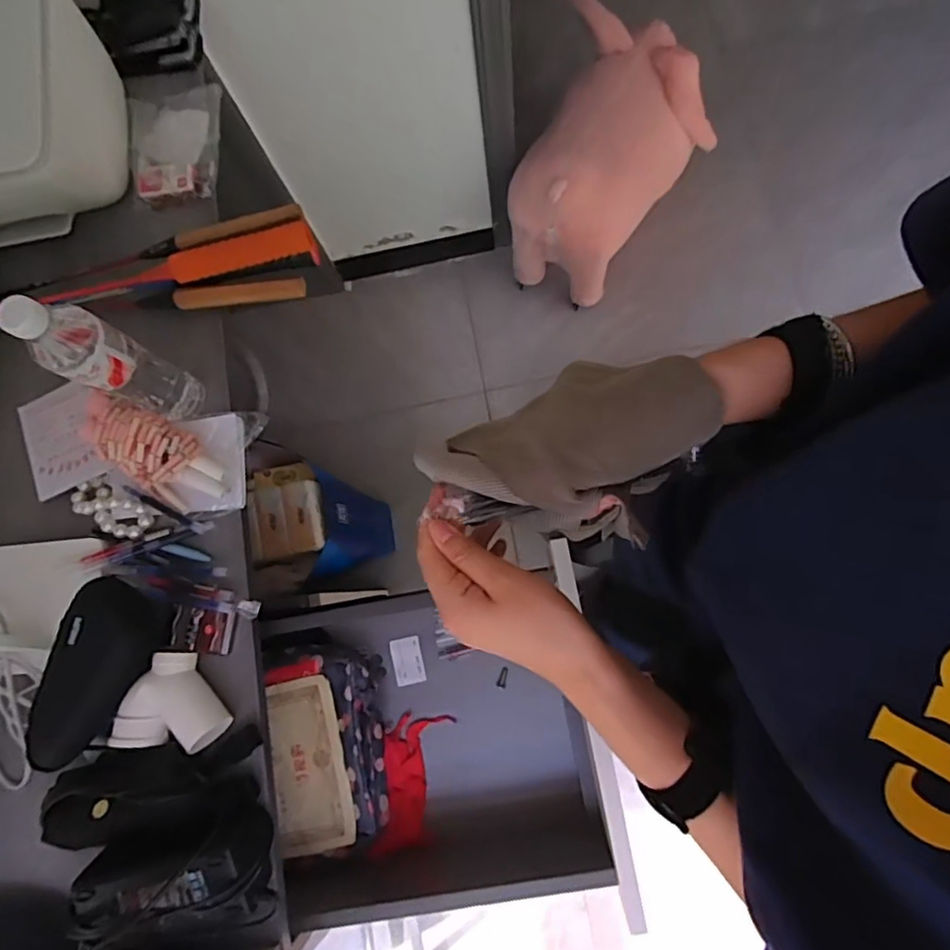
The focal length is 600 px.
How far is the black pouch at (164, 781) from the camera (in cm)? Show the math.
Opposite edges: (39, 817), (261, 744)
Actual size: about 23.0 cm
Apparent size = sqrt((261 - 39)^2 + (817 - 744)^2) = 234 px
Depth = focal length * actual size / apparent size = 600 * 23.0 / 234 = 59.0 cm
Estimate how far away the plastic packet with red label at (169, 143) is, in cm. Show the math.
Opposite edges: (172, 92), (172, 201)
Actual size: about 13.6 cm
Apparent size = 201 - 92 = 109 px
Depth = focal length * actual size / apparent size = 600 * 13.6 / 109 = 74.9 cm
